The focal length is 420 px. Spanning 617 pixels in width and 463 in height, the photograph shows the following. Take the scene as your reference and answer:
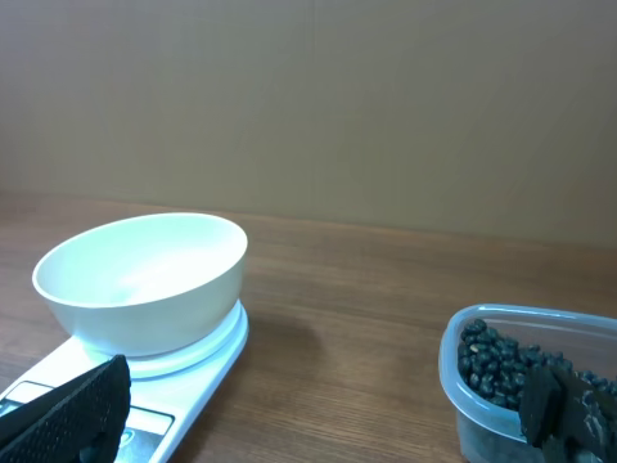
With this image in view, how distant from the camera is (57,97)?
29.09 inches

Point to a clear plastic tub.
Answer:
(471, 425)

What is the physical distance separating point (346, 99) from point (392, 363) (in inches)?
14.51

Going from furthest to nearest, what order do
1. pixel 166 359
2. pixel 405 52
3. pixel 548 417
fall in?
pixel 405 52, pixel 166 359, pixel 548 417

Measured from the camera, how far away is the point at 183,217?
1.404 ft

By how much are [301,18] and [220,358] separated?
1.454 ft

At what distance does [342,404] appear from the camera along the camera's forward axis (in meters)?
0.33

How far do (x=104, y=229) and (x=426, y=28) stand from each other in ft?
1.43

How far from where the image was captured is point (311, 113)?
60.3 cm

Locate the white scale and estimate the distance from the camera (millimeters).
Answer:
(193, 396), 315 millimeters

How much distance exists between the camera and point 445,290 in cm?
47.0

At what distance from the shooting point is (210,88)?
639mm

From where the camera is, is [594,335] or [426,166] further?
[426,166]

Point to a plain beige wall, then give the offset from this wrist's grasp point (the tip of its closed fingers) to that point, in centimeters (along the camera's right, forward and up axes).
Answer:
(337, 104), offset (3.7, 49.0, 21.3)

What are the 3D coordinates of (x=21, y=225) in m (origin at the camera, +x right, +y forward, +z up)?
(-0.464, 0.699, 0.010)

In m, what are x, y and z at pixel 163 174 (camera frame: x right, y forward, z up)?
(-0.248, 0.735, 0.099)

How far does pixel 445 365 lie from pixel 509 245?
36.6 cm

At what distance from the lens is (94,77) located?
2.290 feet

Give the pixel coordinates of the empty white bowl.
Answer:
[142, 279]

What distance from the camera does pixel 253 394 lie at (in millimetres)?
343

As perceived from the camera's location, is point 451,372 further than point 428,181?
No
